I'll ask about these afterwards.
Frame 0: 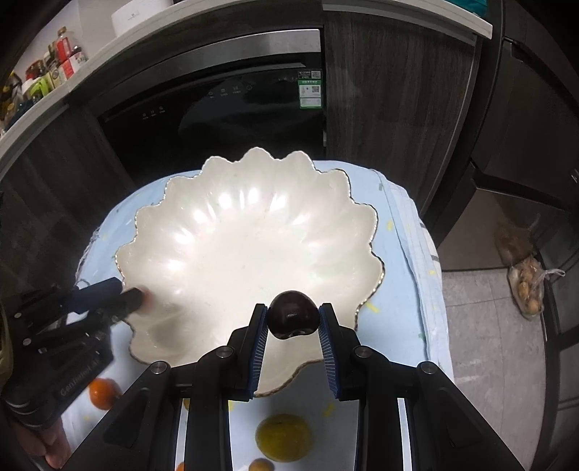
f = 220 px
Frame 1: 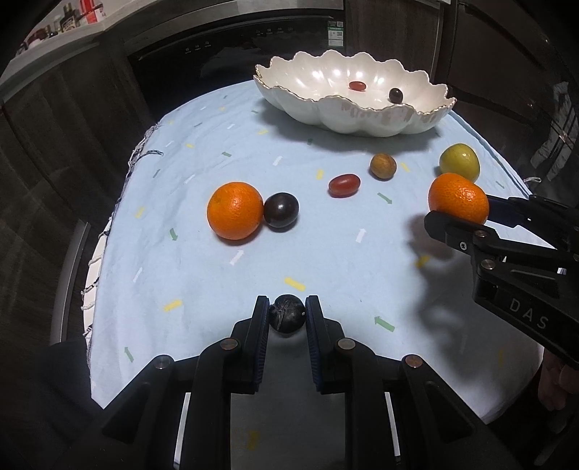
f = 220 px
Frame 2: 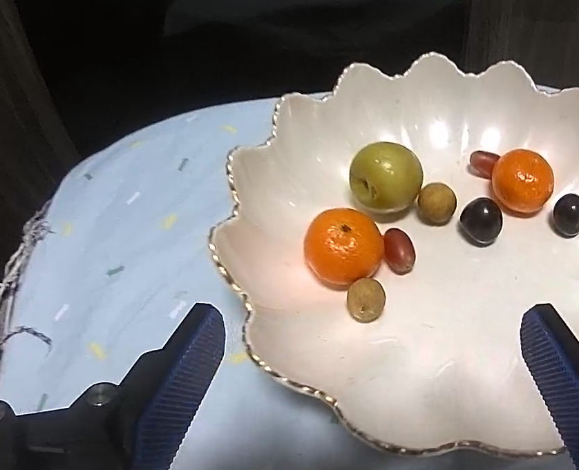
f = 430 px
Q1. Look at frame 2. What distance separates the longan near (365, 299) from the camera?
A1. 22.9 centimeters

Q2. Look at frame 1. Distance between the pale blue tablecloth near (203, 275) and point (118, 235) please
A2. 11.9 centimeters

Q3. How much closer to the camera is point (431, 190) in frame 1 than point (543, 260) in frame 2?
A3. 11.7 centimeters

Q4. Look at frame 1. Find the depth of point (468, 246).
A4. 9.0 centimeters

